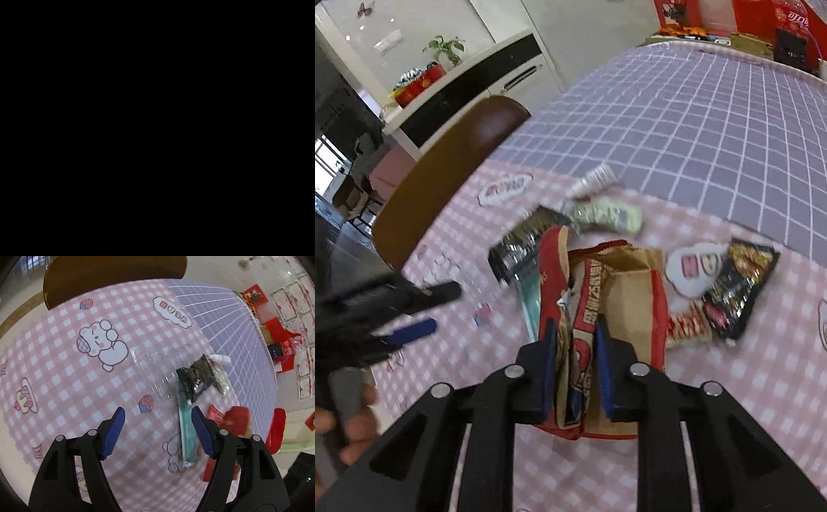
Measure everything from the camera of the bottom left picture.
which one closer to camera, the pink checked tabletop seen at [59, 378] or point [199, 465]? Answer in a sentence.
Between the pink checked tabletop seen at [59, 378] and point [199, 465], the one closer to the camera is the pink checked tabletop seen at [59, 378].
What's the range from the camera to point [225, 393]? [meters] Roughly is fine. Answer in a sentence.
The estimated depth of point [225, 393] from the camera is 0.25 m.
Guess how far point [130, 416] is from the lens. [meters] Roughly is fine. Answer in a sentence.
In camera coordinates, point [130, 416] has a depth of 0.16 m.
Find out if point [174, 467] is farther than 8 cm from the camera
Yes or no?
yes
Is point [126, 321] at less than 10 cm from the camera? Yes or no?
no
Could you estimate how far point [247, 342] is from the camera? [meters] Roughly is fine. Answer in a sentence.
In camera coordinates, point [247, 342] has a depth of 0.40 m.
